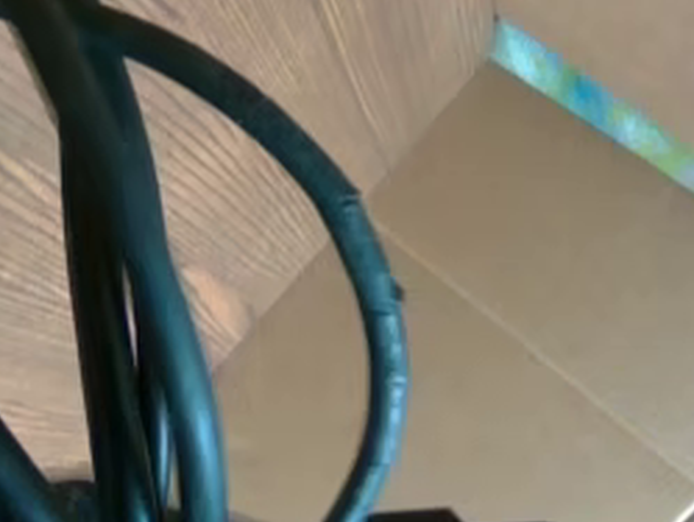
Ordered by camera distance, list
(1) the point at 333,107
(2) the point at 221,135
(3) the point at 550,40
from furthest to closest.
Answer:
(3) the point at 550,40 → (1) the point at 333,107 → (2) the point at 221,135

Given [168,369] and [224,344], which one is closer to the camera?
[168,369]

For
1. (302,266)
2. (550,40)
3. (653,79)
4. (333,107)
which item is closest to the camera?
(333,107)

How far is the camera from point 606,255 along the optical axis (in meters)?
0.969

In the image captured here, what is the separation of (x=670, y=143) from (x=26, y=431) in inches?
26.53

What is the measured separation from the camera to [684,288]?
3.115 ft

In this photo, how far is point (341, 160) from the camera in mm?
874

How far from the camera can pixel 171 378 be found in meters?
0.089

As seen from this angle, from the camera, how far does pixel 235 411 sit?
99.2 cm

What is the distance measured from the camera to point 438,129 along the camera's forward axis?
102.9 centimetres

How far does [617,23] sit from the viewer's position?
32.00 inches

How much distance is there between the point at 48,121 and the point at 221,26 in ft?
0.438

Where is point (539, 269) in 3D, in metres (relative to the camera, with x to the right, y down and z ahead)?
(0.189, 0.009, 0.977)

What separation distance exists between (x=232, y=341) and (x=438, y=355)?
21.6 centimetres

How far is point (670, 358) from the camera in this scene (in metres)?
0.935

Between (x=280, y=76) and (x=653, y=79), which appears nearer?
(x=280, y=76)

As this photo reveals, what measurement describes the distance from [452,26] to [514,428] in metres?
0.394

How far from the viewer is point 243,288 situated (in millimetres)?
892

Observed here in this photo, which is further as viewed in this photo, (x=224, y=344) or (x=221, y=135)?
(x=224, y=344)

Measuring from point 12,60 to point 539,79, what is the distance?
69.7cm

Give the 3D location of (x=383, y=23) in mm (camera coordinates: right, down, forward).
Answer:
(25, -189, 748)

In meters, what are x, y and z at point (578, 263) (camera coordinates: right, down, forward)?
(0.225, 0.004, 0.972)

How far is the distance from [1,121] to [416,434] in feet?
2.021
